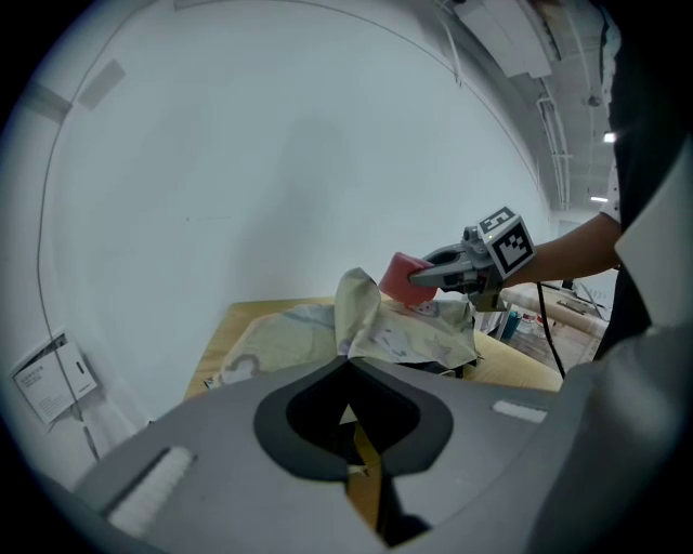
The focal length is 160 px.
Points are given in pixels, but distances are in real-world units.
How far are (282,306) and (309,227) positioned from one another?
0.249 metres

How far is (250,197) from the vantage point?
0.390m

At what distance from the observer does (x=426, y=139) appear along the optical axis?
1.808 feet

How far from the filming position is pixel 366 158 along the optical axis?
485 mm

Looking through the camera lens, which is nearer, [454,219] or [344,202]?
[344,202]

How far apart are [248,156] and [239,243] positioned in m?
0.255

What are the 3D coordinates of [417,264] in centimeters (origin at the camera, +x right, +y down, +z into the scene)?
(11.6, -1.8, 25.9)

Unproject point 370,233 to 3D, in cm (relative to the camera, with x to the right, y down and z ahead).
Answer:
(8.0, -14.9, 56.0)

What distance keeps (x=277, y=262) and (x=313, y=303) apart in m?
0.165

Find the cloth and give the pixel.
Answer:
(395,334)

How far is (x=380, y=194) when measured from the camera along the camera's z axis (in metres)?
0.537

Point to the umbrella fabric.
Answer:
[350,307]

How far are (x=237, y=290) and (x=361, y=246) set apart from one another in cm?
42.4

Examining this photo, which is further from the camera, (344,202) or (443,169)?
(443,169)

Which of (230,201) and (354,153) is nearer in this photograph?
(230,201)

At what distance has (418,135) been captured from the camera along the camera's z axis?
21.02 inches

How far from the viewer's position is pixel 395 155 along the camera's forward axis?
0.521m

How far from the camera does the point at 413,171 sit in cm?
56.5

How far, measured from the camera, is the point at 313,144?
1.356ft
